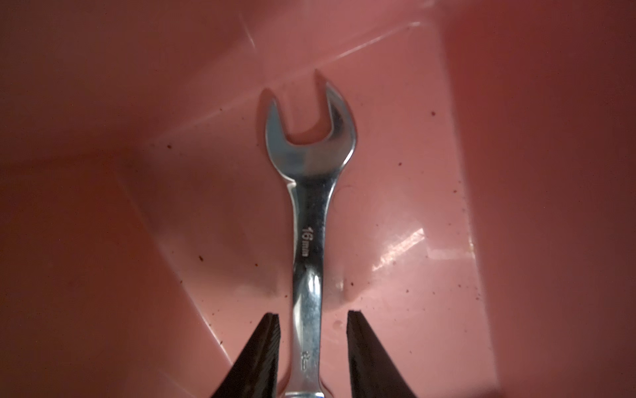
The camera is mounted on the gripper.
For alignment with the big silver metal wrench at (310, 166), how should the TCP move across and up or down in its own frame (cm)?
left 0.2 cm, then up 5.9 cm
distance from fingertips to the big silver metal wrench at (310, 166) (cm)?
6.2 cm
